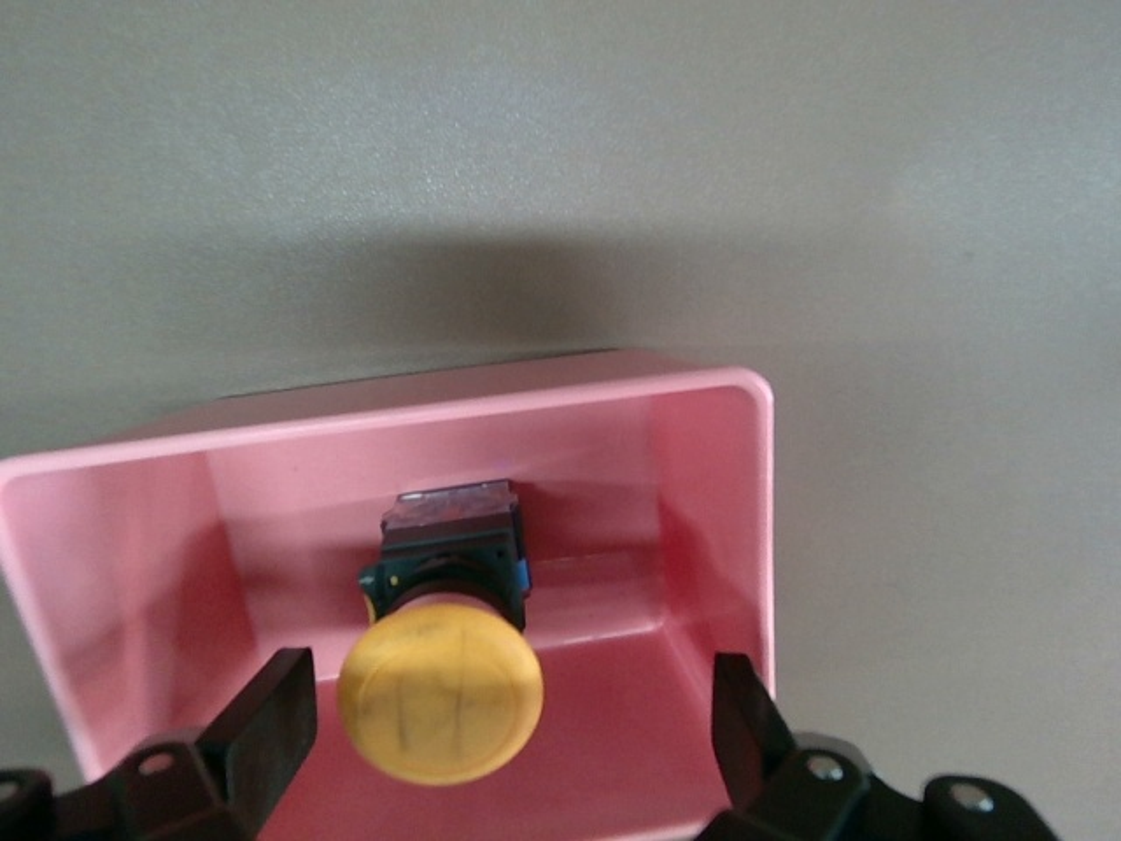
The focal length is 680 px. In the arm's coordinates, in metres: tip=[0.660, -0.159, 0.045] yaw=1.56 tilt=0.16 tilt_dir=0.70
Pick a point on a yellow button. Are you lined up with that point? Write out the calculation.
Yellow button: at (440, 698)
Where the gripper would land: (511, 580)
Gap right in the image ≈ -0.016 m
Gap up in the image ≈ 0.018 m (measured in the arm's xy plane; from this camera angle, the point appears below the landing spot)
Image right, in the arm's axes = (cos(yaw), sin(yaw)) = (cos(1.56), sin(1.56)) = (0.011, 1.000)
Image up, in the arm's axes = (-sin(yaw), cos(yaw)) = (-1.000, 0.011)
Move = gap right × image right + gap up × image up = -0.016 × (0.011, 1.000) + 0.018 × (-1.000, 0.011) = (-0.018, -0.016) m
Target = tip + move = (0.660, -0.159) + (-0.018, -0.016) = (0.642, -0.175) m
Distance to move = √((-0.018)² + (-0.016)²) = 0.024 m
Lined up (within 0.02 m)? 0.024 ≥ 0.02, so no
